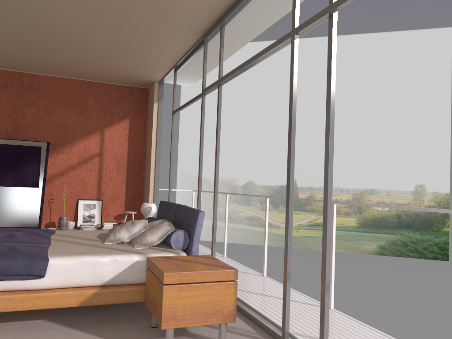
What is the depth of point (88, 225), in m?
7.260
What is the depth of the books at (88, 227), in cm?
726.4
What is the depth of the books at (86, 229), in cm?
726.2
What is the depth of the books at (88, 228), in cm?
727.6
